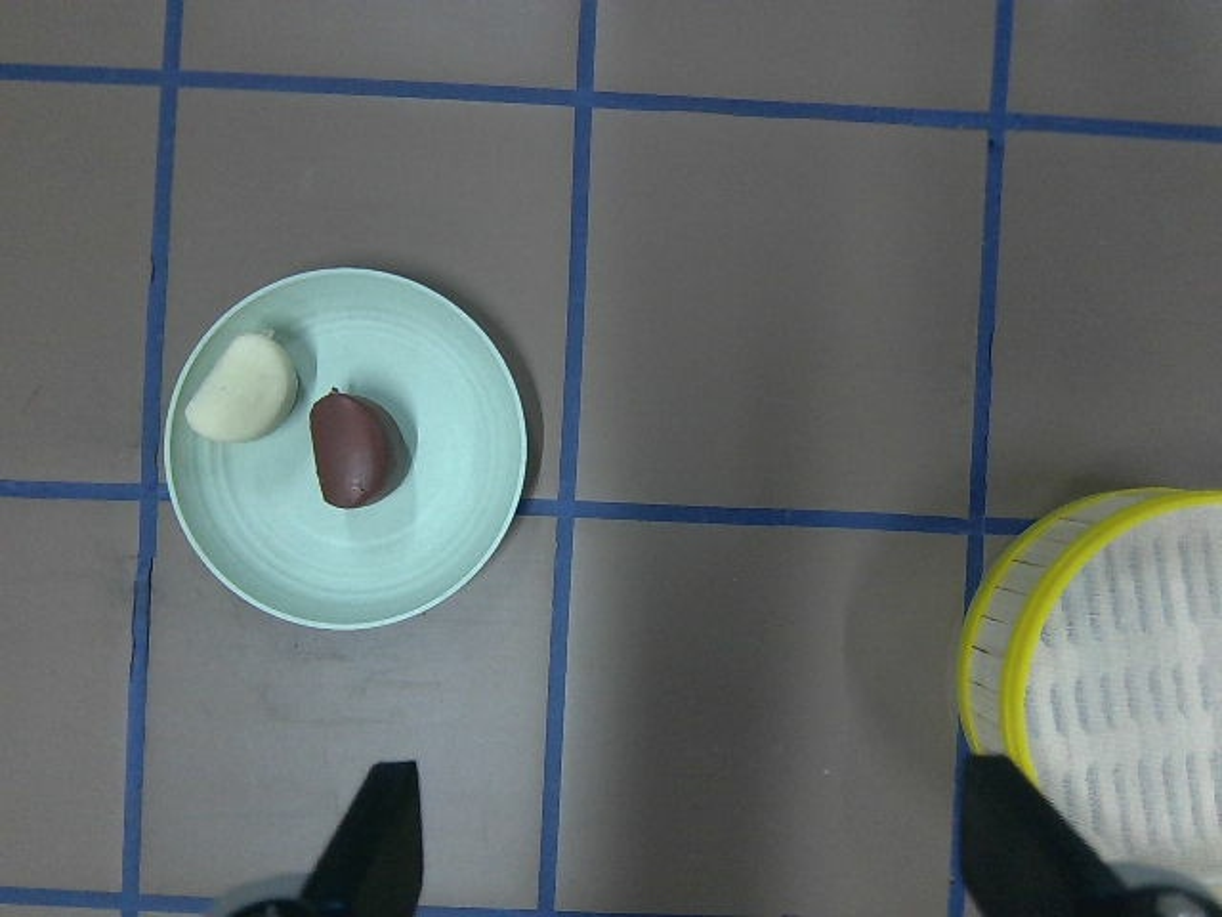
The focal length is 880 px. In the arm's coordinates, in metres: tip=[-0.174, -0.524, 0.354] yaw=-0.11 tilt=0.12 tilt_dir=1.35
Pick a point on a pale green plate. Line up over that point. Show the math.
Pale green plate: pixel (375, 335)
Going straight down, the gripper lands at: (630, 567)
Offset right in the picture: about -0.147 m
Offset up in the picture: about 0.138 m
Picture right, in the arm's axes = (cos(yaw), sin(yaw)) = (cos(-0.11), sin(-0.11)) = (0.994, -0.110)
Picture up, in the arm's axes = (-sin(yaw), cos(yaw)) = (0.110, 0.994)
Move = offset right * picture right + offset up * picture up = -0.147 * (0.994, -0.110) + 0.138 * (0.110, 0.994) = (-0.131, 0.153) m
New position = tip + move = (-0.174, -0.524) + (-0.131, 0.153) = (-0.305, -0.371) m
Length of the move = sqrt((-0.131)^2 + 0.153^2) = 0.201 m
Lined up before the move (within 0.02 m)? 0.201 >= 0.02, so no
